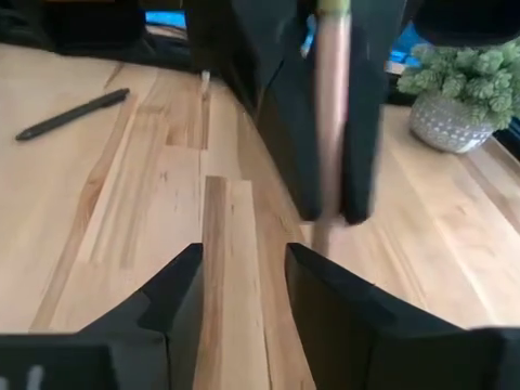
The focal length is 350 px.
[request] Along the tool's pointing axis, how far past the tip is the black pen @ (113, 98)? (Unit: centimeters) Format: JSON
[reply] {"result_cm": 31.5}
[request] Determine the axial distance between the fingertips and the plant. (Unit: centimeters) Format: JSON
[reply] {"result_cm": 28.2}
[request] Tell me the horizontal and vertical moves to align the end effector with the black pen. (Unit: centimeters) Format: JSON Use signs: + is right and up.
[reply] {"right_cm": -13.0, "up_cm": 1.9}
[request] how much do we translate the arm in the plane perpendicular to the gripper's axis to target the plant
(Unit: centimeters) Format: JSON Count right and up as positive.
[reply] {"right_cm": 27.0, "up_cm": 4.3}
